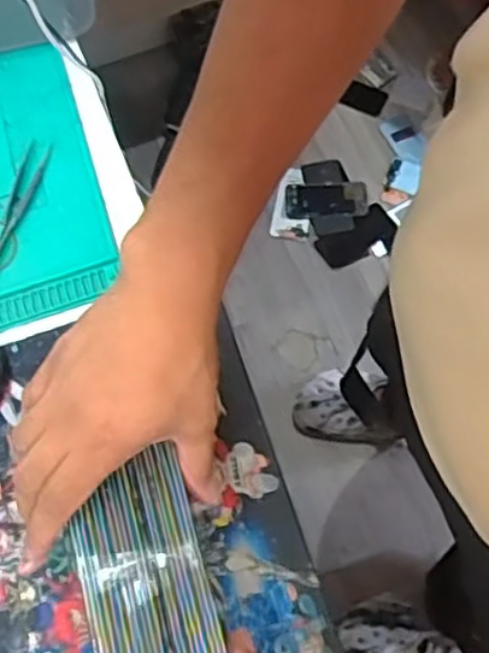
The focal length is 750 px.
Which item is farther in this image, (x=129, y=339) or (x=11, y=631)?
(x=11, y=631)

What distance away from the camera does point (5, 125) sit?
2.041 feet

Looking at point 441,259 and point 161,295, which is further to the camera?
point 161,295

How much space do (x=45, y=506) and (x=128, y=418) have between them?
7.3 centimetres

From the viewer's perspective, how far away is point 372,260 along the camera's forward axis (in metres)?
1.36

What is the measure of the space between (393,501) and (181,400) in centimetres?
89.2

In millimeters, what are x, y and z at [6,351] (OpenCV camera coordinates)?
(-169, 16, 544)

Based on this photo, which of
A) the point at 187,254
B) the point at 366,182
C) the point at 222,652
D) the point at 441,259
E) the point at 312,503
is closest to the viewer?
the point at 441,259

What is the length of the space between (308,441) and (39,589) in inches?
31.66

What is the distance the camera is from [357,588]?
1.18 metres

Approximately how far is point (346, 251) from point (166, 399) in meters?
1.01

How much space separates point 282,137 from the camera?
362 mm

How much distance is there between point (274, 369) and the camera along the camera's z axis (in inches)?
51.89

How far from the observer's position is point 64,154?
594mm

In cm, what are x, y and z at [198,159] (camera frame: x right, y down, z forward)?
(-2.3, -8.2, 36.1)

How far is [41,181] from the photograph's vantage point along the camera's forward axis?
0.59 m

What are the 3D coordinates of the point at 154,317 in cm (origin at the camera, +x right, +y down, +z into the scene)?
(-4.6, -0.5, 39.1)

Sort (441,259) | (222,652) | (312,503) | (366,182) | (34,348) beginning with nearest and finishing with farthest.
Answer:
(441,259)
(222,652)
(34,348)
(312,503)
(366,182)

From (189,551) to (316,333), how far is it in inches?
36.08

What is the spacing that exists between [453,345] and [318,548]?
96.9cm

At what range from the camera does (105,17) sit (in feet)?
4.83

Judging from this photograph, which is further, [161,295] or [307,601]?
[307,601]

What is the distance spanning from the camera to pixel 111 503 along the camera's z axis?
441 mm
